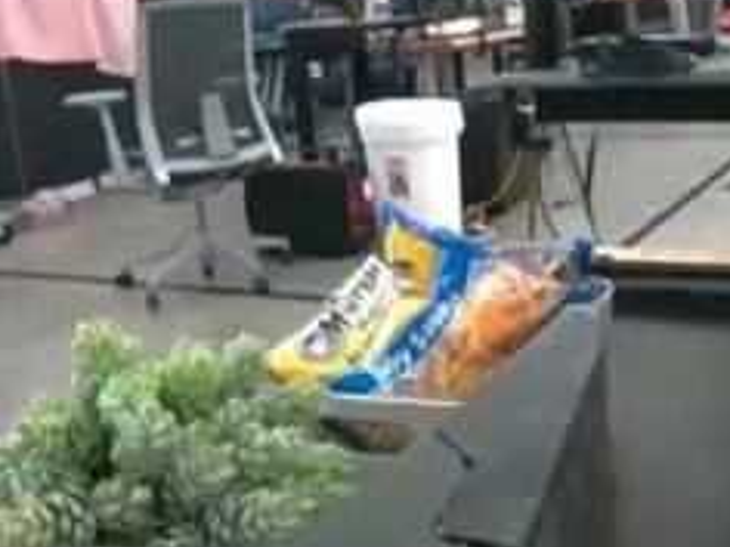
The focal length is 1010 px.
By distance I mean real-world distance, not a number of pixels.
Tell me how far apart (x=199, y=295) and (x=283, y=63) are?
3.864ft

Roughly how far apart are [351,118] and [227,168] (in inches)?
32.32

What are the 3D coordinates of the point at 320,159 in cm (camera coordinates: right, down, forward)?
(-17.1, -48.5, 433.1)

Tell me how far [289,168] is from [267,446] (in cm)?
389.0

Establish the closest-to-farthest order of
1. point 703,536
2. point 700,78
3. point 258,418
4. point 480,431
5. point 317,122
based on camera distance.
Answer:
point 480,431 → point 258,418 → point 703,536 → point 700,78 → point 317,122

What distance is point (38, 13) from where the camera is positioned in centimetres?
558.6

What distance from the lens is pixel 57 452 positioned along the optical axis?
1.194 ft

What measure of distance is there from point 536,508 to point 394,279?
45.5 centimetres

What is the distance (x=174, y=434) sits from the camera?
361 mm

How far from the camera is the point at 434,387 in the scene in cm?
48.3

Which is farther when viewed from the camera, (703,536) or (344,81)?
(344,81)

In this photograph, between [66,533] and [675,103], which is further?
[675,103]

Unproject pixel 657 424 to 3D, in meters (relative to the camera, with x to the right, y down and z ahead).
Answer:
(0.173, 0.091, 0.587)

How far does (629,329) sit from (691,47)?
0.68m

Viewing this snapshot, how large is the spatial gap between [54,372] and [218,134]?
109.4 cm

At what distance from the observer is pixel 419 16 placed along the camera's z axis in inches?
171.68

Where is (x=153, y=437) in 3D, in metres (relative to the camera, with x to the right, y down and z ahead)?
(-0.065, 0.052, 0.355)

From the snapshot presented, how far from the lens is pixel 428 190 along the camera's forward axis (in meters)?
4.08

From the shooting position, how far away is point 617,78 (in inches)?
47.17

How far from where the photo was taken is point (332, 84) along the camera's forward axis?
15.200 ft

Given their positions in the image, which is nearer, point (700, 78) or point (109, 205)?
point (700, 78)

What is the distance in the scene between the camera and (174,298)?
3984 mm

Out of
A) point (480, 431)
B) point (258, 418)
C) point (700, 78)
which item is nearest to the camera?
point (480, 431)
